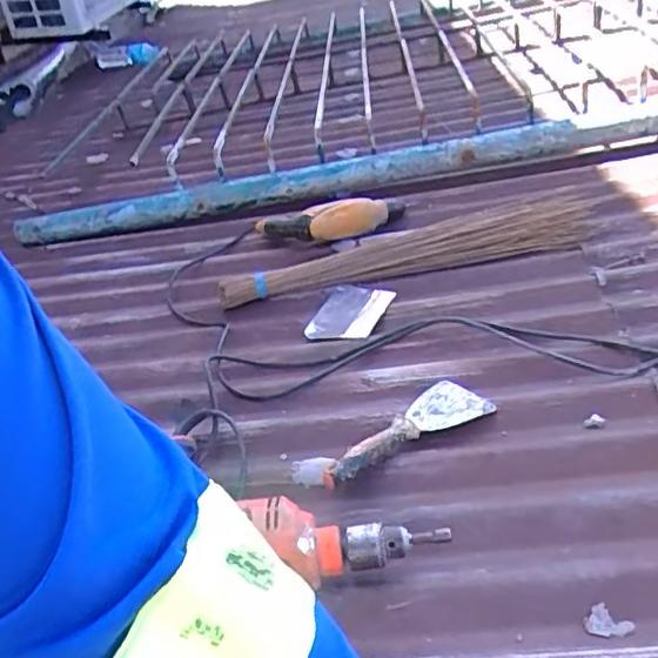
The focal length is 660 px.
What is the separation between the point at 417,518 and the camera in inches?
25.69

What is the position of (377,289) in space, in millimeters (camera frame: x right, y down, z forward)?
(75, -61, 1016)

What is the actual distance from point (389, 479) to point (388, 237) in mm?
522

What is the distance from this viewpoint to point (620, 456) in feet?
2.194

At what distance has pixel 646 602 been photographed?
0.540 meters

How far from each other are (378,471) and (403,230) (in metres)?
0.544

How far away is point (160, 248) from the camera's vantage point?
4.402 ft

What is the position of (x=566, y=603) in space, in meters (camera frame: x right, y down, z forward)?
(0.201, 0.231, 0.555)

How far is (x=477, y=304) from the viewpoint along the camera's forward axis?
95.2 centimetres

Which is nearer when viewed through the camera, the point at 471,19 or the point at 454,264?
the point at 454,264

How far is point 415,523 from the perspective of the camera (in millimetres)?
650

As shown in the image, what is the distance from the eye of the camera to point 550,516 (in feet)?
2.047

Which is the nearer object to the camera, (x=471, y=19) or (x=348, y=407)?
(x=348, y=407)

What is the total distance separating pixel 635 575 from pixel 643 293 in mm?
455

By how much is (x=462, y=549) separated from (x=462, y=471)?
9.5cm

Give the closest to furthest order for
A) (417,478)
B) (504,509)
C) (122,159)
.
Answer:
(504,509) < (417,478) < (122,159)

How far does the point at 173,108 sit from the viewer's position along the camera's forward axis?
1970 millimetres

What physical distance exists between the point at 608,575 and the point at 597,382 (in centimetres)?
26.4

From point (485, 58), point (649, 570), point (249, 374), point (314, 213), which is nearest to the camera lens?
point (649, 570)

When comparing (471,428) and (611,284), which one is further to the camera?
(611,284)

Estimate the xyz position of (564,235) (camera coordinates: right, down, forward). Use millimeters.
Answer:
(375, -149, 1047)

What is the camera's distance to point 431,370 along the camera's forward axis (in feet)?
2.754

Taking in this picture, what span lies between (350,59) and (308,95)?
49.4cm
